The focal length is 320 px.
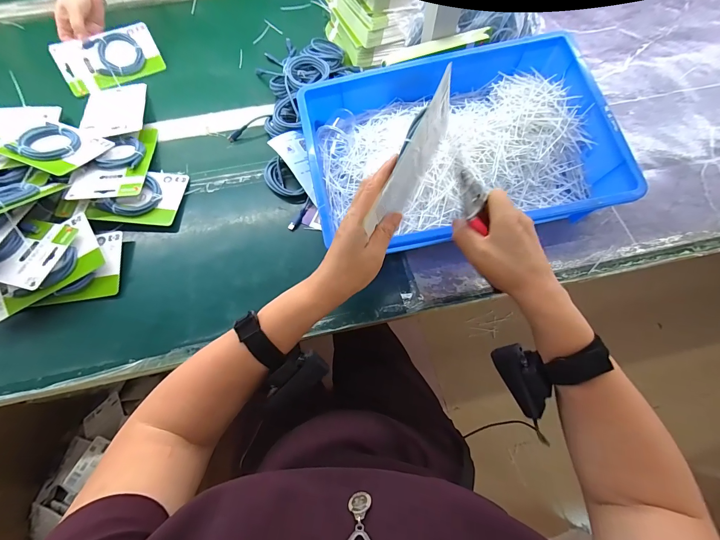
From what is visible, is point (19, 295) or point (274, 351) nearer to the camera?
point (274, 351)

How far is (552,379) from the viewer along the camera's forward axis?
0.31 m

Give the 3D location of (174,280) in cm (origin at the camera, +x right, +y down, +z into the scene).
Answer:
(-27.2, 1.5, 46.5)

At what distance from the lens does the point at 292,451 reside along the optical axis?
409 millimetres

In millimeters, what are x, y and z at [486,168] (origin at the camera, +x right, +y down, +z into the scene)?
(181, -146, 455)

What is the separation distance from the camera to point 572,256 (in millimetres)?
470

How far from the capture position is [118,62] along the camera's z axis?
2.080 feet

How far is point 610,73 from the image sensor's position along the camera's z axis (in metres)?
0.62

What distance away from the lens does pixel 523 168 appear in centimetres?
47.6

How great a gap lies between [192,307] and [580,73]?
2.190ft

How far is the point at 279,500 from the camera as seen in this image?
233mm

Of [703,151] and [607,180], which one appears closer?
[607,180]

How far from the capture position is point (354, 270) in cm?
30.4

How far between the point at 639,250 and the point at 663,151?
0.21 m

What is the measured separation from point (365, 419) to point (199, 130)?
0.57m

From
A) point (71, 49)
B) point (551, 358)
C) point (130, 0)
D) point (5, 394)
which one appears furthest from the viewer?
point (130, 0)

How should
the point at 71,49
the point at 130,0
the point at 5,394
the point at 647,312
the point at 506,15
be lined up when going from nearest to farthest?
1. the point at 5,394
2. the point at 506,15
3. the point at 71,49
4. the point at 130,0
5. the point at 647,312

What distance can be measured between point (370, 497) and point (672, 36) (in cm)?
101.4

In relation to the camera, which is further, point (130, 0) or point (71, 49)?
point (130, 0)

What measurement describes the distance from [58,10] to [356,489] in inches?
36.79

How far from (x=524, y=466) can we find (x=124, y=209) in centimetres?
119.8

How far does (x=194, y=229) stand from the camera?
0.50m

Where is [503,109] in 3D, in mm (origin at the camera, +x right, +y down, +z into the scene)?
(220, -245, 486)
